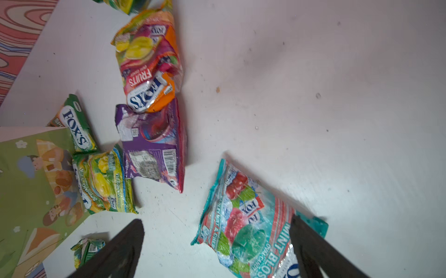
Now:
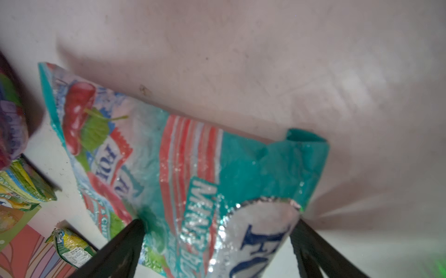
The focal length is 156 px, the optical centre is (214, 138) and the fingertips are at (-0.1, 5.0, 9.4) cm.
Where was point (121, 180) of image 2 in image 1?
[254, 215]
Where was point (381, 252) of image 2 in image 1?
out of view
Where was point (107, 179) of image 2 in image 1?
[247, 213]
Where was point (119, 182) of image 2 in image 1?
[253, 216]
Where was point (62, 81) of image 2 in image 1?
[233, 169]
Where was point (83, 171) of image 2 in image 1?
[231, 206]
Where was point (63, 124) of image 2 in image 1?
[229, 185]
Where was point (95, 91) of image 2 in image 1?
[247, 178]
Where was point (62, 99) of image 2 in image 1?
[233, 176]
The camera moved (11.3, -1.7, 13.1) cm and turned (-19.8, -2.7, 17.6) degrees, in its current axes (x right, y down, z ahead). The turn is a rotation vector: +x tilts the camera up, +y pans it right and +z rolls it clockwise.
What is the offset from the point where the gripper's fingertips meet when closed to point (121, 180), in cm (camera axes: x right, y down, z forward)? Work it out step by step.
In image 1: (254, 215)
Lens distortion: small
Without the rotation = (254, 215) rotated by (19.8, 2.7, -17.6) degrees = (270, 142)
Shift in x = 270 − 121 = 149 px
Pixels from centre = 270 − 214 = 56 px
Depth = (focal length × move right − pixels from centre × move ahead) ÷ shift = (156 × 11.3 − 56 × 13.1) ÷ 149 = (1762.8 − 733.6) ÷ 149 = 1029.2 ÷ 149 = 6.9 cm
Right of the camera = (x − centre x) × depth ÷ focal length = (121 − 214) × 6.9 ÷ 156 = -4.1 cm
Down from the camera = (y − centre y) × depth ÷ focal length = (180 − 138) × 6.9 ÷ 156 = 1.9 cm
Offset = (right, down, depth) − fingertips = (-4.1, 1.9, 6.9) − (-0.1, 5.0, 9.4) = (-4.0, -3.1, -2.5) cm
Would the fingertips close on that exact spot? no
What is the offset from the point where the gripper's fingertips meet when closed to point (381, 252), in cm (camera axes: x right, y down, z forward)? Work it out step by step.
In image 1: out of view, so can't triangulate
Estimated depth ≈ 8.3 cm
Right of the camera ≈ 8.9 cm
Down from the camera ≈ 5.7 cm
Offset = (right, down, depth) − fingertips = (8.9, 5.7, 8.3) − (-0.1, 5.0, 9.4) = (9.0, 0.7, -1.1) cm
Would the fingertips close on that exact spot? no
